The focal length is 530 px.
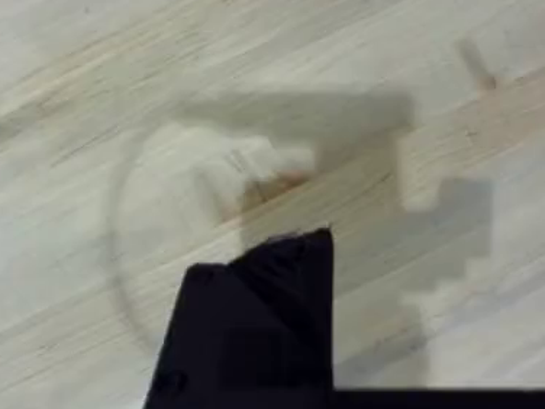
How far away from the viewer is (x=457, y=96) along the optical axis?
393 millimetres

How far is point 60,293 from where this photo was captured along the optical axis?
0.410 meters

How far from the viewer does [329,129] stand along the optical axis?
1.302ft

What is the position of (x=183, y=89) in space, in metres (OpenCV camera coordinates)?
(-0.064, -0.084, 0.397)

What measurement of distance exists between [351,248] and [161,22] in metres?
0.217

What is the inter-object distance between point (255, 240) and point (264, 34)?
153 millimetres

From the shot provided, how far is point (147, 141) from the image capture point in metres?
0.400

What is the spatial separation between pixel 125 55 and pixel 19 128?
9.1cm

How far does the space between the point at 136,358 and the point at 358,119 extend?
0.246 m

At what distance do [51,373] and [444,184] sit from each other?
328 mm

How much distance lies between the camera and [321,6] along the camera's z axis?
0.391m

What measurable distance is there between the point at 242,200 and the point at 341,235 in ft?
0.260

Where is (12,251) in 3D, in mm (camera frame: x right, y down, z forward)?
(-187, 34, 408)

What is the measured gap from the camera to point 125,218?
0.405 metres

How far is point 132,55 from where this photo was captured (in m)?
0.396

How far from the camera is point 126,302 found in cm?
40.9

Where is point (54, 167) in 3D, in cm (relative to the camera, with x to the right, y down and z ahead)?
(-15.6, -2.7, 40.3)

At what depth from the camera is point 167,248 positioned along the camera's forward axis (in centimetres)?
40.5
